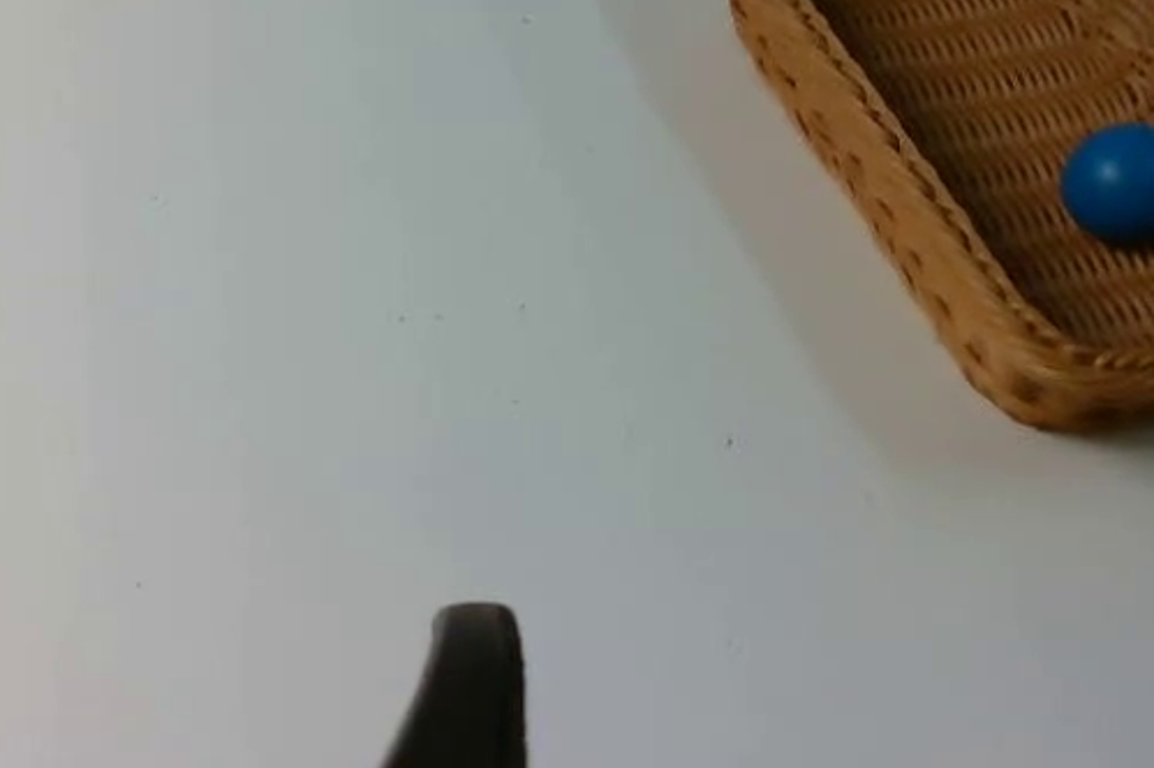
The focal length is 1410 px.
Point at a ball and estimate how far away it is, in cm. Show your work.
Pixel: (1111, 181)
Opposite edges: (1106, 128), (1106, 241)
Span in pixels = 241 - 128 = 113 px
Physical span ≈ 4.2 cm
Depth = focal length * physical span / span in pixels = 1410 * 4.2 / 113 = 52.4 cm
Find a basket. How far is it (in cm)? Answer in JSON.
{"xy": [831, 98], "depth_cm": 53.1}
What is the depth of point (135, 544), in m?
0.449
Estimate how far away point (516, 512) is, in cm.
46.2
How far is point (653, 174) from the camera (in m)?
0.566
